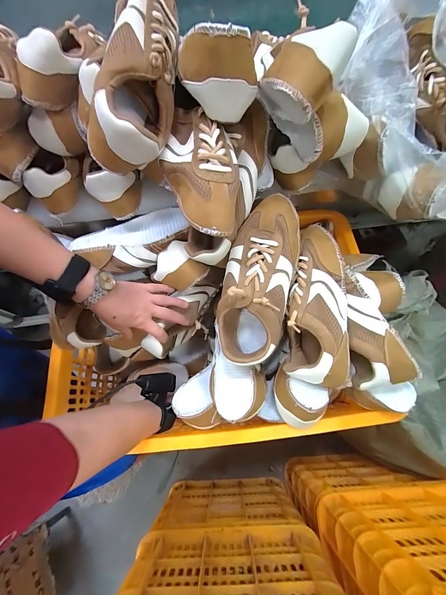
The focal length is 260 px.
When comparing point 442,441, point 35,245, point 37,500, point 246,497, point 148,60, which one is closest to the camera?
point 37,500

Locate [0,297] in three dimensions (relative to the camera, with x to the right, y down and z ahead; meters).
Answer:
(-0.893, -0.007, 1.001)

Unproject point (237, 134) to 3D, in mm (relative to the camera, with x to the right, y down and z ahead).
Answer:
(19, -228, 345)

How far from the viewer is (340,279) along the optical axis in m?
0.375

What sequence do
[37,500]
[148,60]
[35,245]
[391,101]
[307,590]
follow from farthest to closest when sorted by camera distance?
[307,590], [391,101], [35,245], [148,60], [37,500]

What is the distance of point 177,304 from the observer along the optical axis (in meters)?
0.441

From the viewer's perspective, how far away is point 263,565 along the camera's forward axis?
0.528 metres

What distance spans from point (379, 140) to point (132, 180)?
14.13 inches

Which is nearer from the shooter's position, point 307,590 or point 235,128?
point 235,128

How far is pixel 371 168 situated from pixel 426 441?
586 millimetres

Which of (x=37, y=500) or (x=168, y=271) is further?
(x=168, y=271)

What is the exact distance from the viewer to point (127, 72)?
0.245m

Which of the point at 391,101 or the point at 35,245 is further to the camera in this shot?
the point at 391,101

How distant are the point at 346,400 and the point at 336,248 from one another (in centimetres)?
37.5

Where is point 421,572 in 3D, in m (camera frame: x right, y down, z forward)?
(0.273, 0.377, 0.380)

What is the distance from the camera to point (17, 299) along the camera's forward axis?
3.448 ft

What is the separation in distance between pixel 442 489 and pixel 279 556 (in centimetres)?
42.0

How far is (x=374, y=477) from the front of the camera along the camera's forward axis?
2.499 feet

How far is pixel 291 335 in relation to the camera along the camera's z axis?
40.5 centimetres

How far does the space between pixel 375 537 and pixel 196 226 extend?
2.010 feet

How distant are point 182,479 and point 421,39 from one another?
1298 millimetres

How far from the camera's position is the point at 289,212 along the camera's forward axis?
14.50 inches

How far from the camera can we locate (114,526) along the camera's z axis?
1023 mm
